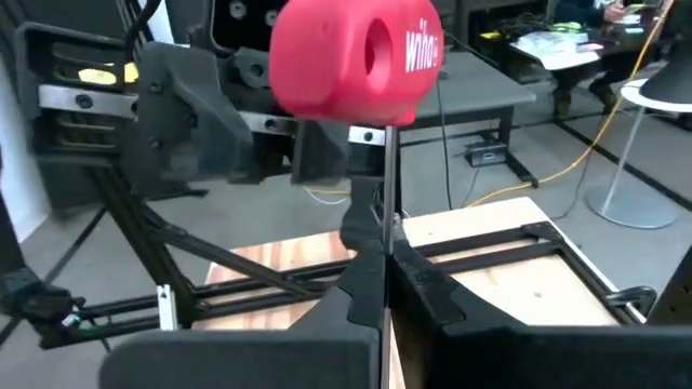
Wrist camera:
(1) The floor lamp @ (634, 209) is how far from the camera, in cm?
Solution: It's 190.9 cm away.
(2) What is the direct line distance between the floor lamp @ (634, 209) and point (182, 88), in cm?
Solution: Around 240.4 cm.
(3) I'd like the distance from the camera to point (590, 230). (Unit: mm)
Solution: Estimated at 1826 mm.
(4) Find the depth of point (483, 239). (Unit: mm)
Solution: 734 mm or so.
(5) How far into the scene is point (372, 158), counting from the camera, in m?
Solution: Close to 0.221 m.
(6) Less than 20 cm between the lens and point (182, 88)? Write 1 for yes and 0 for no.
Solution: 1
